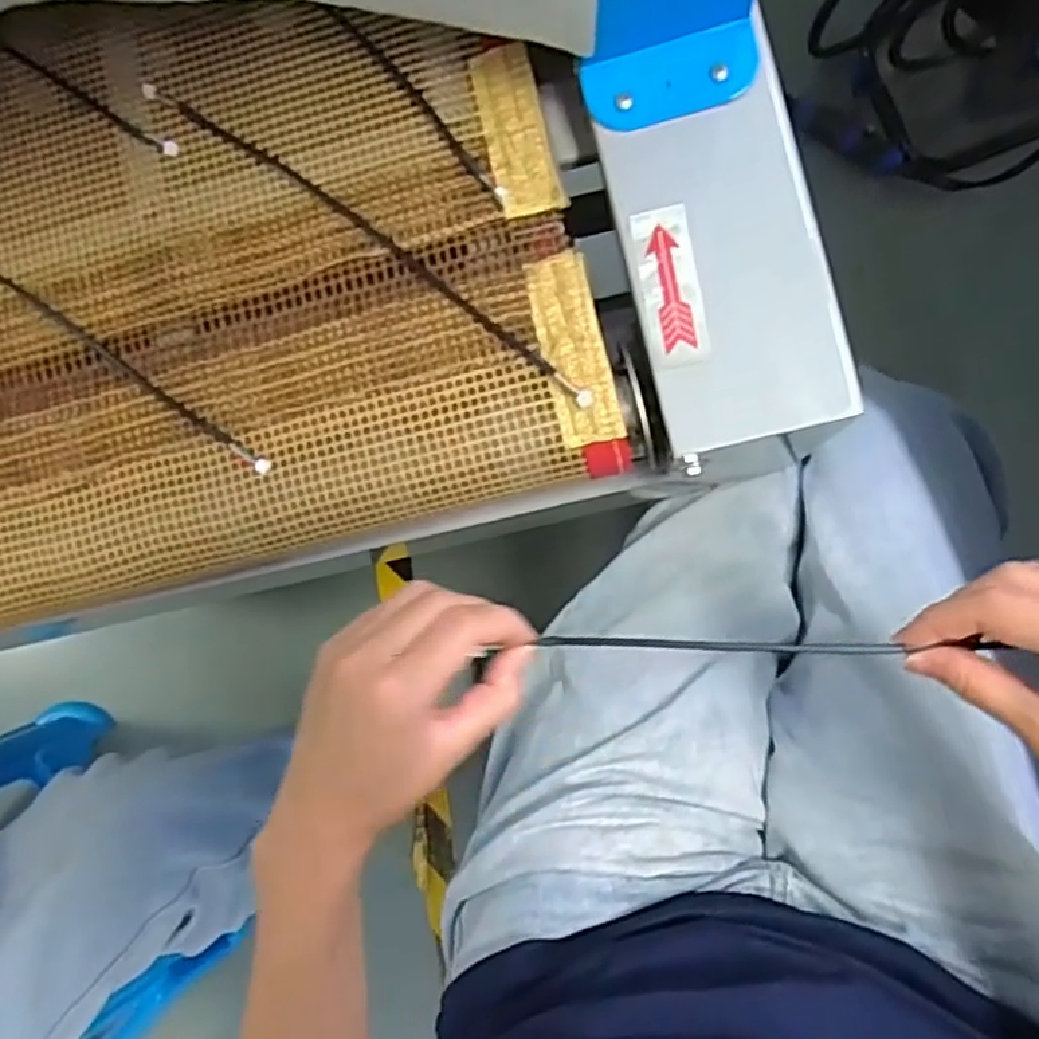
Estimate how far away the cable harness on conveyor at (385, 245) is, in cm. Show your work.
Edge pixels: (150, 84), (589, 394)
Real span ≈ 26.4 cm
Span in the image = √((589 − 150)² + (394 − 84)²) = 537 px
Focal length ≈ 850 px
Depth = focal length × real span / span in the image = 850 × 26.4 / 537 = 41.8 cm
